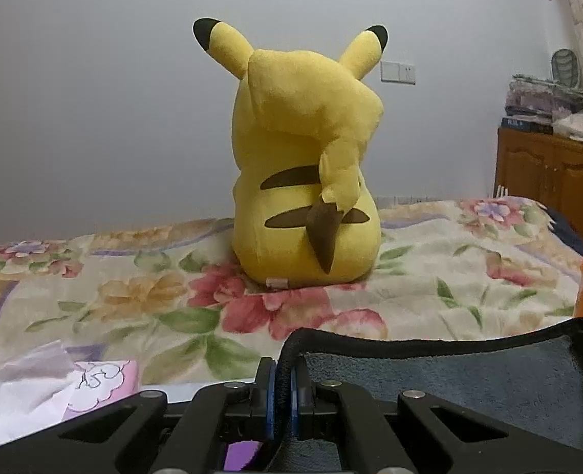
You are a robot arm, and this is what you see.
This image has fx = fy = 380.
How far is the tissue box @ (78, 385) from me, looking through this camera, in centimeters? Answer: 22.6 centimeters
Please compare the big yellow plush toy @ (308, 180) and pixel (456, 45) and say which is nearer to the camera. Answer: the big yellow plush toy @ (308, 180)
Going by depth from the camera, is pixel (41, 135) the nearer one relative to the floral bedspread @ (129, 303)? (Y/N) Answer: N
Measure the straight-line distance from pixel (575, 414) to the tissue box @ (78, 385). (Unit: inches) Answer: 13.3 inches
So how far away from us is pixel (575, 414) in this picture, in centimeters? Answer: 16.9 centimeters
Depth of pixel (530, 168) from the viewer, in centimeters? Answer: 149.6 centimeters
